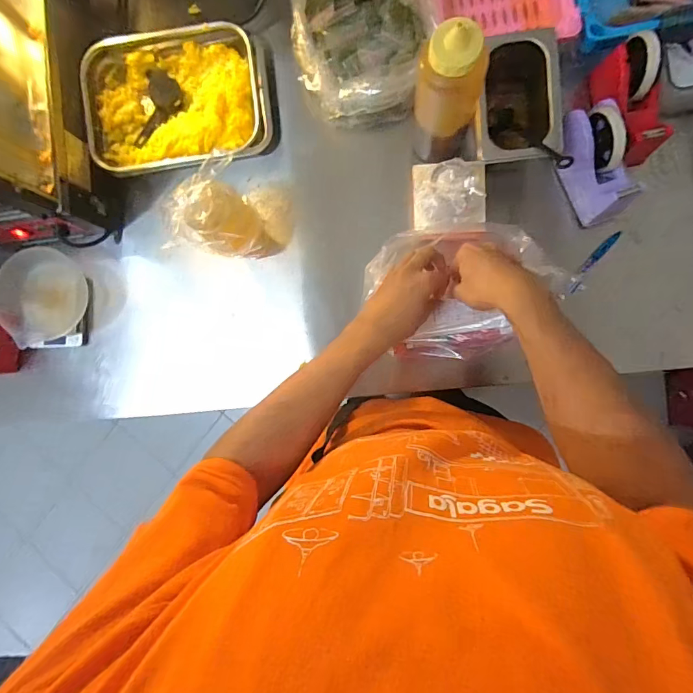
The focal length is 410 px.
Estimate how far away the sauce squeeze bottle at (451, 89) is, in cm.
56.7
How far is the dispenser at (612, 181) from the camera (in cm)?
60.9
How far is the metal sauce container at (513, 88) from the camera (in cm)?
61.6
